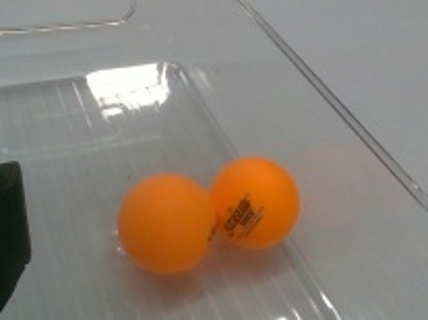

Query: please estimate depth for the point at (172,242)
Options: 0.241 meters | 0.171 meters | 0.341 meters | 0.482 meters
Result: 0.171 meters
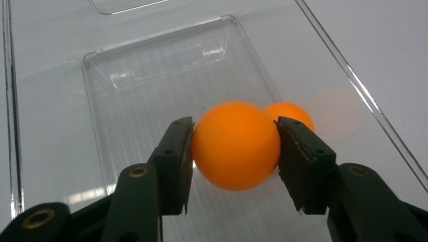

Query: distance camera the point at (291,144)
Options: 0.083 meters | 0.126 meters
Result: 0.083 meters
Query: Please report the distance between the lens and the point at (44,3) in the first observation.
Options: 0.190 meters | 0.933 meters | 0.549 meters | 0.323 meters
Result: 0.323 meters
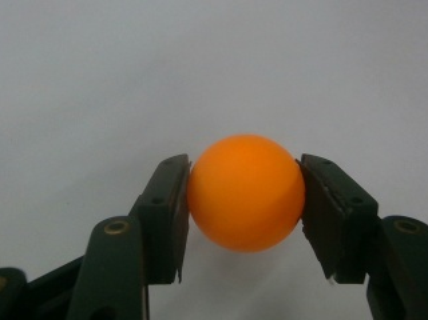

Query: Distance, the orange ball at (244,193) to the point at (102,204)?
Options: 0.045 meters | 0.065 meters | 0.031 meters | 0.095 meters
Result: 0.095 meters
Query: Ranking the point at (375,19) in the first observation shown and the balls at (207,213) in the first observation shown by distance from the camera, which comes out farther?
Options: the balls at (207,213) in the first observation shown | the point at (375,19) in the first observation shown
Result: the point at (375,19) in the first observation shown
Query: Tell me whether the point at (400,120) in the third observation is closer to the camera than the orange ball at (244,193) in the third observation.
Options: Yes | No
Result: No
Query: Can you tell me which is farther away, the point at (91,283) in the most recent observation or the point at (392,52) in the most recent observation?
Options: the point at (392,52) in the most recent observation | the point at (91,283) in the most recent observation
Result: the point at (392,52) in the most recent observation
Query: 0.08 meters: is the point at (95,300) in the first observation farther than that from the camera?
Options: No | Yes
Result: Yes
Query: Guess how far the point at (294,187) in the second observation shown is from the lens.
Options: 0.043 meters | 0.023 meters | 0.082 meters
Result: 0.082 meters
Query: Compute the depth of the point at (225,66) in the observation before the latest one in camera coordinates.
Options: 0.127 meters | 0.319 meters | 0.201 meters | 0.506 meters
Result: 0.201 meters
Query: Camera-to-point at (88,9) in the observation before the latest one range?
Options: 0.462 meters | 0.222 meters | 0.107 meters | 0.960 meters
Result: 0.222 meters
